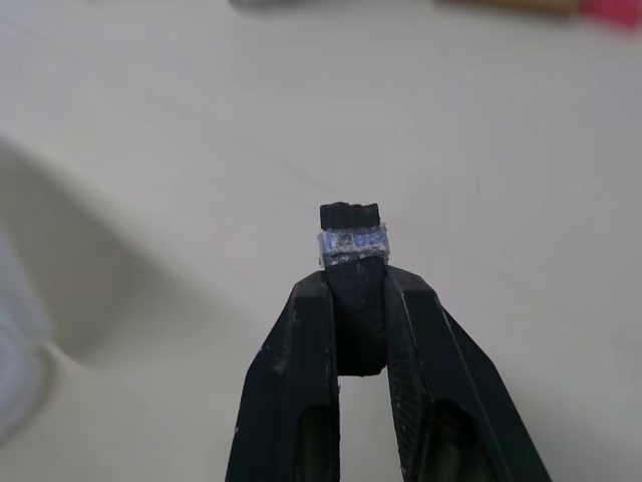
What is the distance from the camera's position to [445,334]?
6.8 cm

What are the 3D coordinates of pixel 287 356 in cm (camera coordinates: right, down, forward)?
(-0.5, 1.9, 6.6)

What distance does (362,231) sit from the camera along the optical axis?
96 mm

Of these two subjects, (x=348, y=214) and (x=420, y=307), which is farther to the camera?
(x=348, y=214)

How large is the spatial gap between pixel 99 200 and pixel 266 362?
221mm

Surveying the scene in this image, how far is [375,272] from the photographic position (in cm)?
8.9

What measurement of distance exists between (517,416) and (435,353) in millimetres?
15

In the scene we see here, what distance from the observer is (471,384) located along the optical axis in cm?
6.2

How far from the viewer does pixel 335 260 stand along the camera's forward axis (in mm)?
91

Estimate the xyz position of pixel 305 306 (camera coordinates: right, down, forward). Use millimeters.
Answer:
(-2, 12, 75)

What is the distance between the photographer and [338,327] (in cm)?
8.7

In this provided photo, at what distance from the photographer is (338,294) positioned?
88mm

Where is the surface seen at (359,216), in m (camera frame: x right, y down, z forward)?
(0.011, -0.007, 0.099)

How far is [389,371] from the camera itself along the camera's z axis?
0.086m

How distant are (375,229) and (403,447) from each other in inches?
1.88

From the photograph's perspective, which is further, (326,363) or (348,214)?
(348,214)

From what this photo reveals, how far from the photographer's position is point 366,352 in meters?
0.086

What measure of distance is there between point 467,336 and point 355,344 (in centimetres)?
2.5
